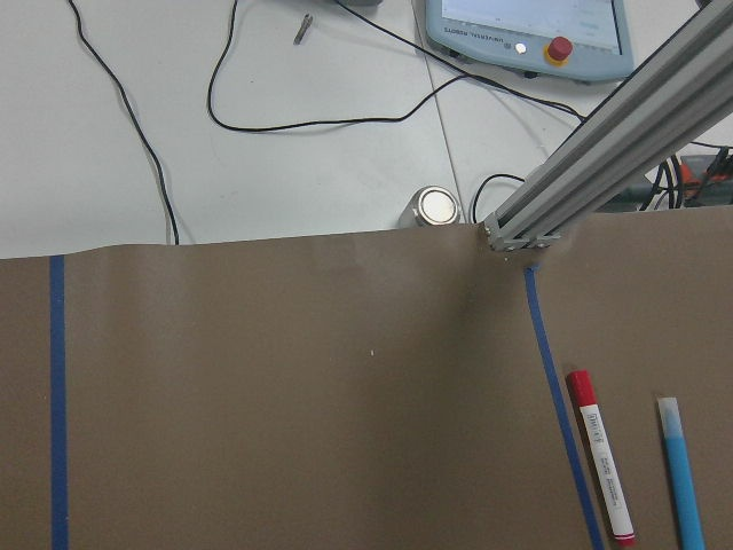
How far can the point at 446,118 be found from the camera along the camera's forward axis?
677 mm

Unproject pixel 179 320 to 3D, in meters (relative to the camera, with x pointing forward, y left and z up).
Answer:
(0.421, 0.148, -0.034)

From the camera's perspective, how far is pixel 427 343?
18.17 inches

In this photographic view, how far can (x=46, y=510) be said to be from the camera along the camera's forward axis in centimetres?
36.2

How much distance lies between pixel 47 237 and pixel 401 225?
14.31 inches

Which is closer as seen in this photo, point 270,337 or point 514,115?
point 270,337

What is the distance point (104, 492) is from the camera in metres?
0.373

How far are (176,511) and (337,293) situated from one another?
0.204m

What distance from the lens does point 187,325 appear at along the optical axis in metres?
0.421

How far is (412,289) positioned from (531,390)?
0.137 metres

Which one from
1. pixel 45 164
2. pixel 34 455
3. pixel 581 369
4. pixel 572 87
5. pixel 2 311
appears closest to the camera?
pixel 34 455

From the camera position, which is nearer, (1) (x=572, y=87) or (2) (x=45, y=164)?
(2) (x=45, y=164)

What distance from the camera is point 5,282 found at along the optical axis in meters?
0.401

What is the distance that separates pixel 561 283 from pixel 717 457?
0.697 ft

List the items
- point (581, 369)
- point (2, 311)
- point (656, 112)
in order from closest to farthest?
point (656, 112), point (2, 311), point (581, 369)

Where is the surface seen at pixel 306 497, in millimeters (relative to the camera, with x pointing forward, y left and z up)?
(401, 45, -166)

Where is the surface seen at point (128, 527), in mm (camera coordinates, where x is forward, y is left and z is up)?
(370, 166, -175)

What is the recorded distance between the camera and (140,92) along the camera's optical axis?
0.595 m

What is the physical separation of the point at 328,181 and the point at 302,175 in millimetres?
29

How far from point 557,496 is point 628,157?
10.96 inches

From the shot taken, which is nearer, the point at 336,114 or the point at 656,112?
the point at 656,112

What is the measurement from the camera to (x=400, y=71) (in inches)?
26.95

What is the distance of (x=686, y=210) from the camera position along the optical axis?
22.74 inches
